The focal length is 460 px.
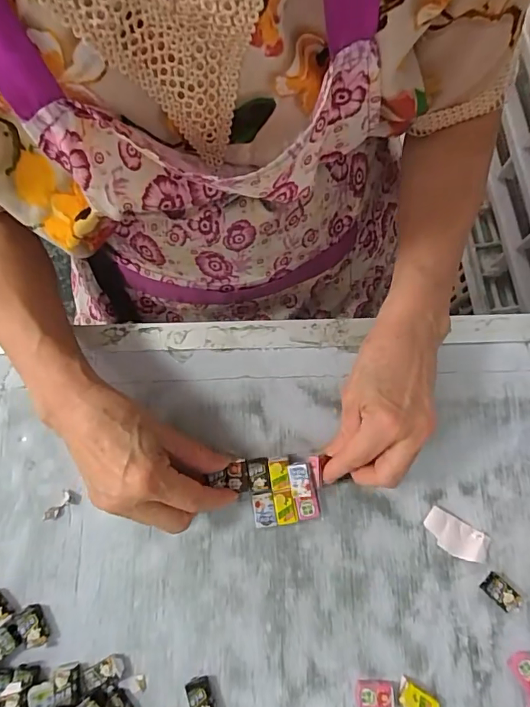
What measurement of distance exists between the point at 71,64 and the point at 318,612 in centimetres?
38.6

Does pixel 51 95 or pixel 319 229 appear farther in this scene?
pixel 319 229

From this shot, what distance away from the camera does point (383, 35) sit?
0.232 metres

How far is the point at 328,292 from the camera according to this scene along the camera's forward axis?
0.475 m

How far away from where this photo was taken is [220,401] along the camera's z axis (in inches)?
15.62

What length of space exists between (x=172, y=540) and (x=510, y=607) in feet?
0.879

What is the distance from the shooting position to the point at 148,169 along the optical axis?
276 millimetres

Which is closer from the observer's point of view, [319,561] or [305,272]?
[319,561]

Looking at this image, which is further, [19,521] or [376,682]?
[19,521]

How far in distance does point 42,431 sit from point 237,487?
6.78 inches

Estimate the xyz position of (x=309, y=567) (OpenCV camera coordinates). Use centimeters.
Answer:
(3.5, 17.0, 36.5)

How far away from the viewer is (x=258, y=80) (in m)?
0.253

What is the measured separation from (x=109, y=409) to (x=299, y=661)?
0.241 m

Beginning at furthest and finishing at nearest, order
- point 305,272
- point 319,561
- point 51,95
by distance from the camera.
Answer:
point 305,272
point 319,561
point 51,95

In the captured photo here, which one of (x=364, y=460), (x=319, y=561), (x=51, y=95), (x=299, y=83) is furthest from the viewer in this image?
(x=319, y=561)

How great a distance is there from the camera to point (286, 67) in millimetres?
239

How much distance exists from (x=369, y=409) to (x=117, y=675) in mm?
274

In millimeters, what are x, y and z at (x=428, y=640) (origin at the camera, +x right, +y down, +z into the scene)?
(126, 221, 351)

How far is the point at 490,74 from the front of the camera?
319 millimetres

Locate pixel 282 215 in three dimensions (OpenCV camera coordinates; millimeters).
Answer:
(14, -104, 353)

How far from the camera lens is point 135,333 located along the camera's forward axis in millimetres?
410

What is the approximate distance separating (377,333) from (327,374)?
72mm

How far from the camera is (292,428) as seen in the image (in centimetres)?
39.0
